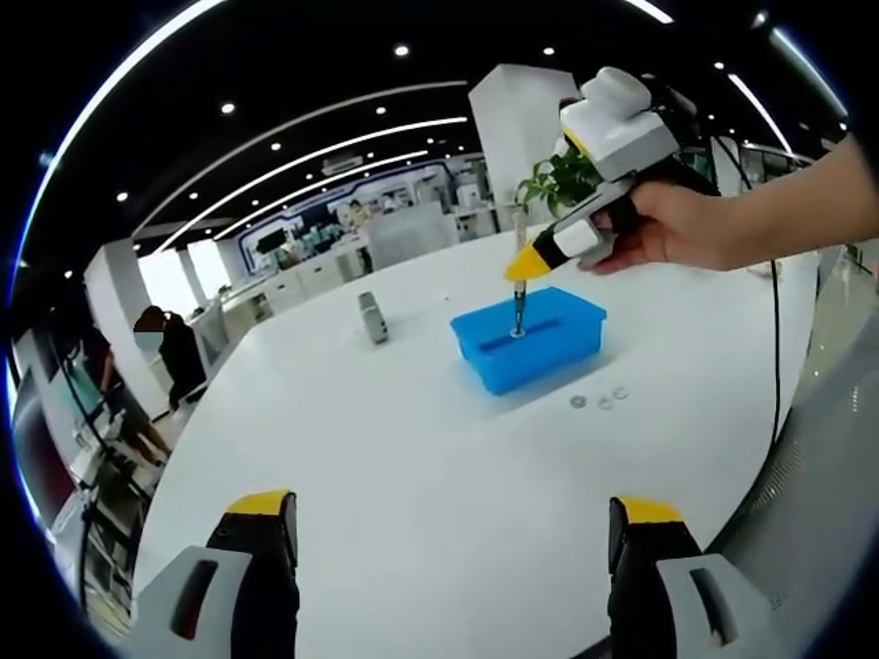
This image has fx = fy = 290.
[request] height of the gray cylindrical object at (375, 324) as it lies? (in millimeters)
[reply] 69
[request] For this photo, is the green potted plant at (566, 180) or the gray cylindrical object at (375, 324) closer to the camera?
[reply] gray cylindrical object
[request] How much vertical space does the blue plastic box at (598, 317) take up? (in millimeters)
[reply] 53
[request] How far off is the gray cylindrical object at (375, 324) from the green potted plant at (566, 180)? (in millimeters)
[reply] 580
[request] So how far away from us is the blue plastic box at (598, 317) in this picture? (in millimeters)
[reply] 318
